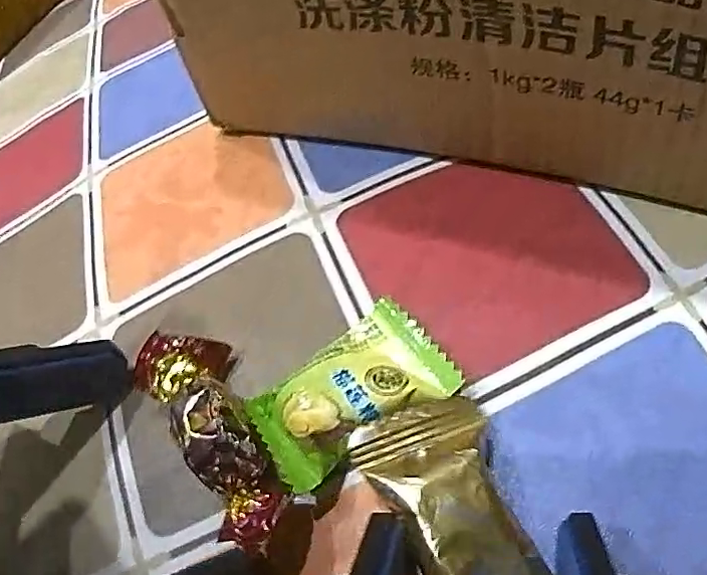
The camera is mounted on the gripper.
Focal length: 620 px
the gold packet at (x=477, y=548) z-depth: 10.7cm
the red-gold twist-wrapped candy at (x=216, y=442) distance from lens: 12.8cm
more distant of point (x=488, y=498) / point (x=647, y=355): point (x=647, y=355)
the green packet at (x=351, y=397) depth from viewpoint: 13.1cm
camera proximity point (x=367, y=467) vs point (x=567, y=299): point (x=367, y=467)
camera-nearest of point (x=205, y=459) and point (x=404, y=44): point (x=205, y=459)
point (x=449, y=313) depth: 15.2cm
